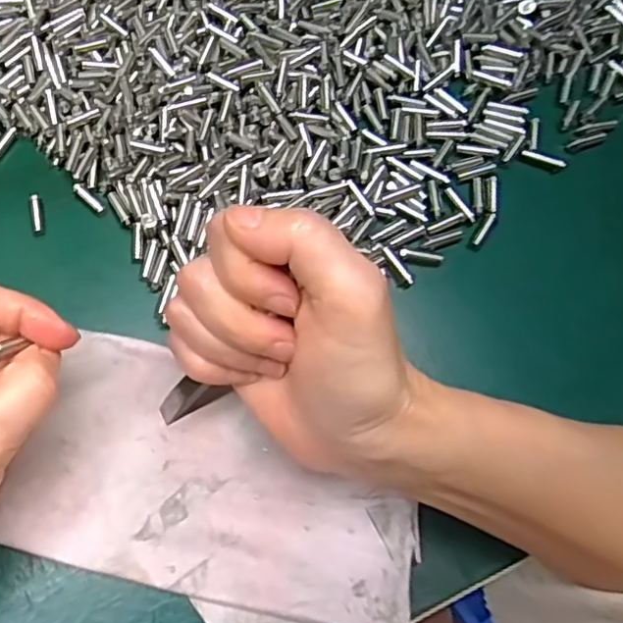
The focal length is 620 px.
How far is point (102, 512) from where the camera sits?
0.250m

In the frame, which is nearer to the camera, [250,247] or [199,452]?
[250,247]

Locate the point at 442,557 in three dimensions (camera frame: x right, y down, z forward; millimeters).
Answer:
(45, 92, 280)

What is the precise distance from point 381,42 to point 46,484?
11.14 inches

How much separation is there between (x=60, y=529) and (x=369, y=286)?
0.158 meters

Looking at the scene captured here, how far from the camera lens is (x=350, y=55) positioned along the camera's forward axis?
33.3 centimetres

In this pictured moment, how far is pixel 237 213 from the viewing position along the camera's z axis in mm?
196

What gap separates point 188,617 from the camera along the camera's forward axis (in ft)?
0.819

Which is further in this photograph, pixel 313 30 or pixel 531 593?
pixel 313 30

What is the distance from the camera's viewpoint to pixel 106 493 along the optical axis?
25.3 cm

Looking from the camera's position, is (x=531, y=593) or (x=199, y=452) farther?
(x=531, y=593)

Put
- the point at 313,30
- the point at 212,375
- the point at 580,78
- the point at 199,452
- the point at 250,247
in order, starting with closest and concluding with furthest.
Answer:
the point at 250,247, the point at 212,375, the point at 199,452, the point at 313,30, the point at 580,78

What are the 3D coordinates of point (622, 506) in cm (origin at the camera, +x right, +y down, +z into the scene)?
(9.3, 5.9, 24.6)

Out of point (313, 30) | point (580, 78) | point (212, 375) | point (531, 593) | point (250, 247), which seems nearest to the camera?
point (250, 247)

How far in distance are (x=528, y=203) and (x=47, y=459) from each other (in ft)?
0.903

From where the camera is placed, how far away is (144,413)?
0.267 m

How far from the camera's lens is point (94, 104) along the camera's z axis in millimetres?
299

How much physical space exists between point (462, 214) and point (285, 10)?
0.480 ft

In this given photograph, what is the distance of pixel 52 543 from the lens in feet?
0.795

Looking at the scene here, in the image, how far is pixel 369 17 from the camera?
34.4 cm

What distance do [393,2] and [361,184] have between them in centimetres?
11.9

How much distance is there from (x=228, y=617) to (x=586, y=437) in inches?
5.58

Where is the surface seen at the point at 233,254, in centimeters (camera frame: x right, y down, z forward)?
(-2.6, -1.9, 20.0)
